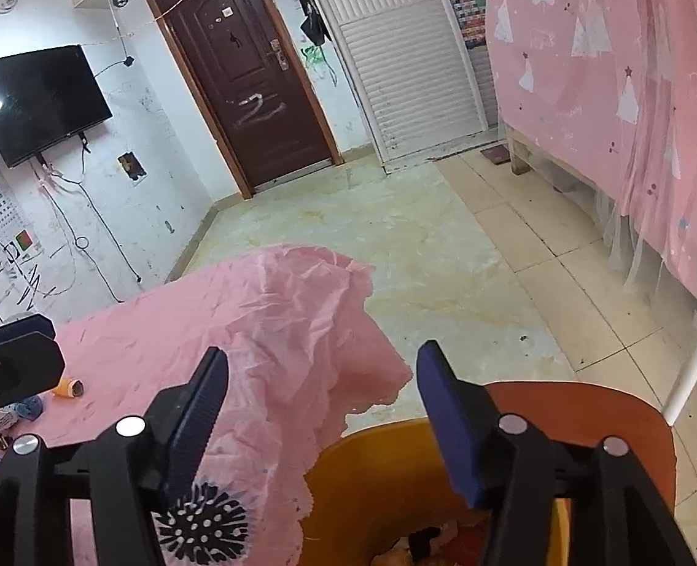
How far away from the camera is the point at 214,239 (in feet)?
8.685

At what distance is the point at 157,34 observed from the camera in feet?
7.240

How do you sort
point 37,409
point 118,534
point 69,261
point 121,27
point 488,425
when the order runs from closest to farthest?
point 118,534 < point 488,425 < point 37,409 < point 69,261 < point 121,27

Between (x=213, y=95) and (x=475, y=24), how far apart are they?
6.767 feet

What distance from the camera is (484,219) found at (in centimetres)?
165.6

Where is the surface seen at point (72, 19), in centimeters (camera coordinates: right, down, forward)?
(-176.5, -169.2, 148.5)

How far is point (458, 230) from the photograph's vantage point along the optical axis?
1.665 metres

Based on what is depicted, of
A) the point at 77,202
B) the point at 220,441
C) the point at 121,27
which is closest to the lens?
the point at 220,441

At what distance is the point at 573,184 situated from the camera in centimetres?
137.2

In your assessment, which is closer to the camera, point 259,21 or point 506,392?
point 506,392

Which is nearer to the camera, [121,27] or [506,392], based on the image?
[506,392]

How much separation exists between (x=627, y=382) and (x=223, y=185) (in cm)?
311.3

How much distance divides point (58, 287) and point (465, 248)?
5.869 ft

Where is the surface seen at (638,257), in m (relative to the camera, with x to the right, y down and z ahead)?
(0.903, -0.060, 0.908)

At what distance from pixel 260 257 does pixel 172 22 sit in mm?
3015

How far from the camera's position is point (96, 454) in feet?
0.201

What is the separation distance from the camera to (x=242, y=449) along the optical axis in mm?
201

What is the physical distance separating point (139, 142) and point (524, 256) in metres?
2.431

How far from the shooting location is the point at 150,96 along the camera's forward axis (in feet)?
7.855

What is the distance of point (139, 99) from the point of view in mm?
2252

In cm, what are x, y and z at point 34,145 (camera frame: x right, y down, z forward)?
(-142.4, -61.0, 118.4)

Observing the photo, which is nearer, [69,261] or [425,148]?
[69,261]

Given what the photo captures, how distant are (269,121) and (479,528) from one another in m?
3.014
